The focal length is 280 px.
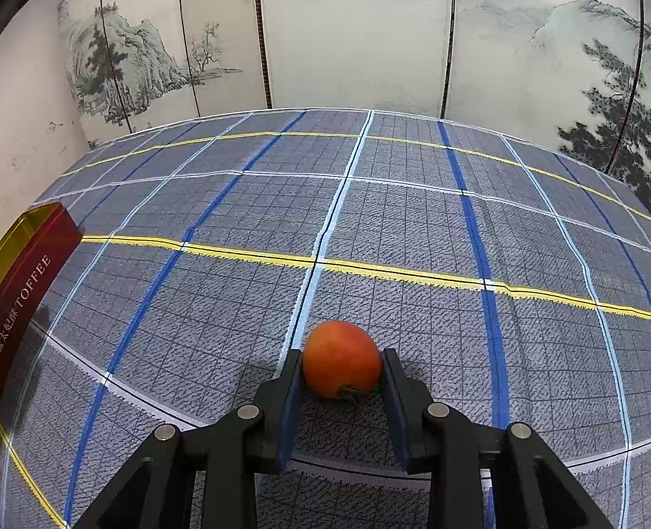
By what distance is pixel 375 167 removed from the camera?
0.256m

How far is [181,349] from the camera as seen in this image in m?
0.133

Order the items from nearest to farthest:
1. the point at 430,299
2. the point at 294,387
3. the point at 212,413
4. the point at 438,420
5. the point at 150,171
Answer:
1. the point at 438,420
2. the point at 294,387
3. the point at 212,413
4. the point at 430,299
5. the point at 150,171

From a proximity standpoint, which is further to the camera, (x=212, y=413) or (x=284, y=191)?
(x=284, y=191)

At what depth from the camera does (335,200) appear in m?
0.217

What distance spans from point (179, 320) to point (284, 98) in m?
0.774

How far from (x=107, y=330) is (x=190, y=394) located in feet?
0.283

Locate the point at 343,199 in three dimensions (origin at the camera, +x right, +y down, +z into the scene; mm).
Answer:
(14, -51, 218)

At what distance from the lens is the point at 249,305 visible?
0.497 ft

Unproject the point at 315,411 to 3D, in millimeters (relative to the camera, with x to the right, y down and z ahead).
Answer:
(-5, 63, 110)

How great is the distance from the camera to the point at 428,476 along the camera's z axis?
0.275ft

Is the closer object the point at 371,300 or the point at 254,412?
the point at 254,412

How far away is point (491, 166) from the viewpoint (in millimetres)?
264

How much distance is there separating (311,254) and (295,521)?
0.147 metres

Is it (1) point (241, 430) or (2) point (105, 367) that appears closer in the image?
(1) point (241, 430)

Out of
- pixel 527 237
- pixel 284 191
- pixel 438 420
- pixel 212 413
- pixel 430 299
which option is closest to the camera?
pixel 438 420

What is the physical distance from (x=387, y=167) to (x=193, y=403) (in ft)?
0.806

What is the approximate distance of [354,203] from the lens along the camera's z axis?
21.4 centimetres

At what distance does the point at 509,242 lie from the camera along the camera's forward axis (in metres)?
0.176

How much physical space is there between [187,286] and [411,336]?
13.7cm

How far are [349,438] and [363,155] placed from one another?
256 mm

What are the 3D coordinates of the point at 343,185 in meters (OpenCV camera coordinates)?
(0.015, -0.067, 0.233)

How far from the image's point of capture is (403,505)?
0.251ft
